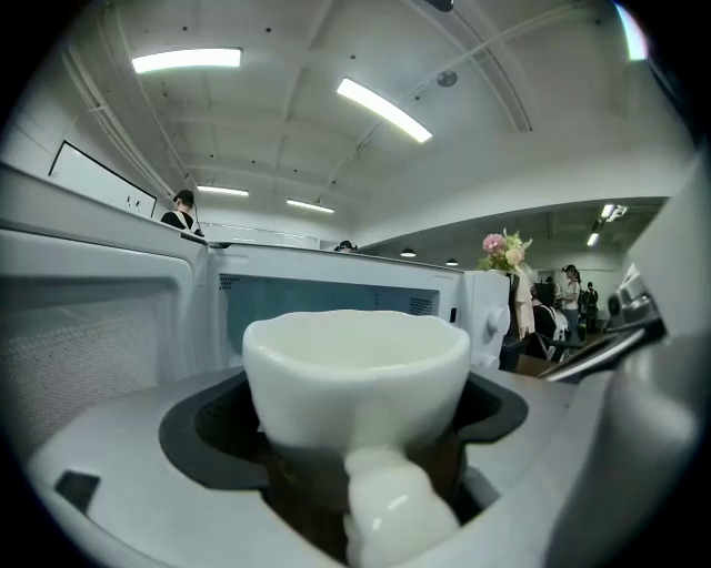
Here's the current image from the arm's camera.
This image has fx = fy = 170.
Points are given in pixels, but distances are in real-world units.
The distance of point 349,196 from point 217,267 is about 210 inches.
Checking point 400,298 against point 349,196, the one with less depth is point 400,298.
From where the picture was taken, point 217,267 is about 6 inches away.
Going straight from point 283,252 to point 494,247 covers 21 inches.
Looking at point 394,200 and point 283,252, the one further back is point 394,200.
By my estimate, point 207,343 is 5 inches from the camera.
